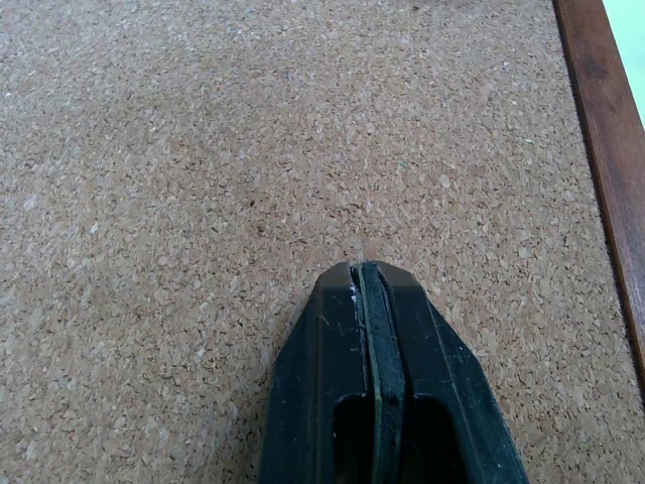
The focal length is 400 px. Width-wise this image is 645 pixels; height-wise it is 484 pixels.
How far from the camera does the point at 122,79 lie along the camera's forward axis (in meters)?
0.148

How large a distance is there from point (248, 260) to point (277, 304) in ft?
0.051

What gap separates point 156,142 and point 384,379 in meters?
0.112

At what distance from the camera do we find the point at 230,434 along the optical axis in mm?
91

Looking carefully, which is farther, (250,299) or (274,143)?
(274,143)

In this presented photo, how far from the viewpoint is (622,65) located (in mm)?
136

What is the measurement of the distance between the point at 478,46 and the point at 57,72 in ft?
0.534

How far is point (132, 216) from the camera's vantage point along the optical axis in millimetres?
120

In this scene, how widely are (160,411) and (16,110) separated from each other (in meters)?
0.126

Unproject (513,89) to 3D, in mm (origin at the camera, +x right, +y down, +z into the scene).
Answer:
(68, -55, 139)

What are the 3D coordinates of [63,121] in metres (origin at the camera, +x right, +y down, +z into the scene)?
(-0.093, -0.044, 0.140)

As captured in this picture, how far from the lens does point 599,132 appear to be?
0.125 meters

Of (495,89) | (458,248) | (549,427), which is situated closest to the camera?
(549,427)

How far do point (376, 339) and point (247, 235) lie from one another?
60 mm

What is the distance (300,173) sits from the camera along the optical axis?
12.5 cm

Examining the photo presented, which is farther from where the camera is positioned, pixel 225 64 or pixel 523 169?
pixel 225 64

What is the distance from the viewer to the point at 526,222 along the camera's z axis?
0.114m

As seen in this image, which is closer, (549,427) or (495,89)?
(549,427)

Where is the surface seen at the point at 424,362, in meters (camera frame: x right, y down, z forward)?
(0.016, 0.019, 0.062)

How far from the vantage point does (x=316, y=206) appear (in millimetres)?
119

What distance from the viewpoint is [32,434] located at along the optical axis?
9.3 cm

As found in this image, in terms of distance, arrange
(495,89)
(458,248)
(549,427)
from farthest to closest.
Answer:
(495,89), (458,248), (549,427)

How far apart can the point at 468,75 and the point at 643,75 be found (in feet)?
0.220
